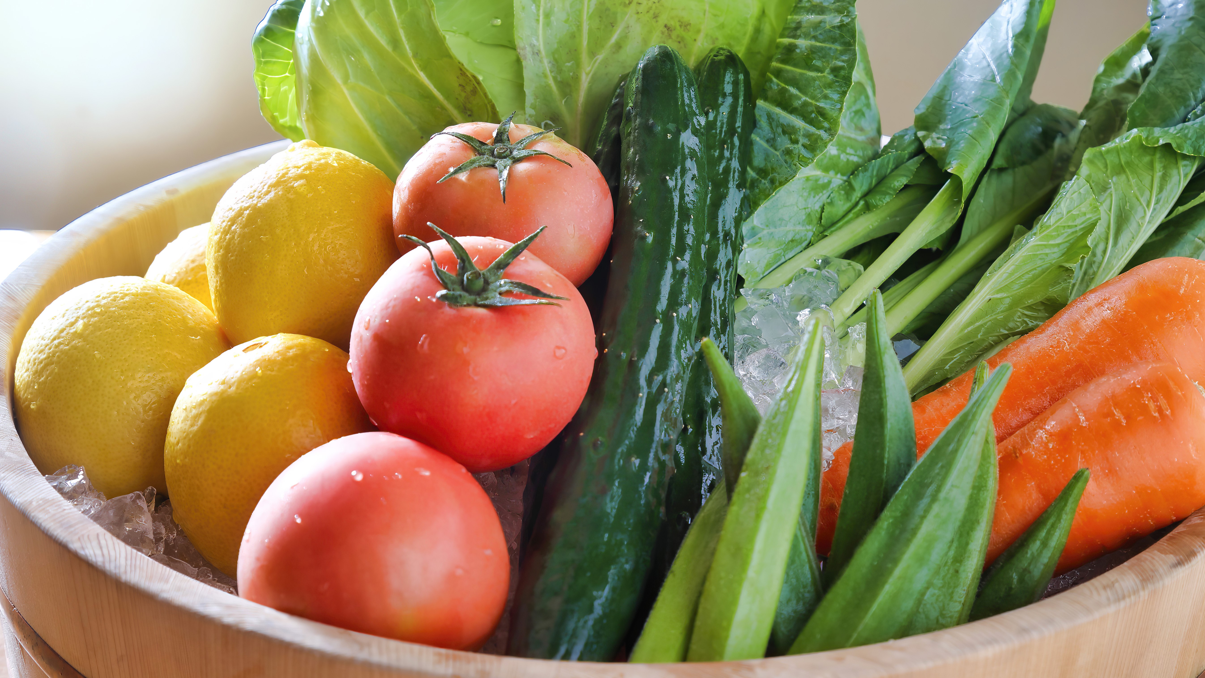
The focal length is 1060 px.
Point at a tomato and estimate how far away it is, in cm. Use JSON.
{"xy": [378, 543], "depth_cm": 25.5}
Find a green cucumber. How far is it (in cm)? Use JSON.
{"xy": [623, 388], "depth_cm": 32.3}
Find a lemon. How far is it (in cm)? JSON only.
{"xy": [251, 432], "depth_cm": 30.5}
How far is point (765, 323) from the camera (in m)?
0.44
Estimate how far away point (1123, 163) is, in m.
0.43
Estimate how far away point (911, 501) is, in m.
0.29
